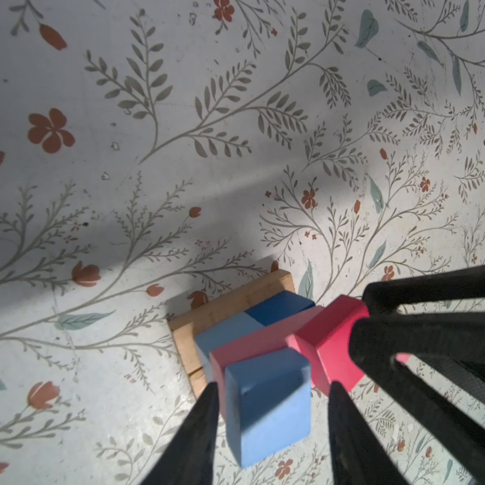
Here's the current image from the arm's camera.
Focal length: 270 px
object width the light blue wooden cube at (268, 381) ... 1.3 in
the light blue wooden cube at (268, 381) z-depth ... 3.8 in
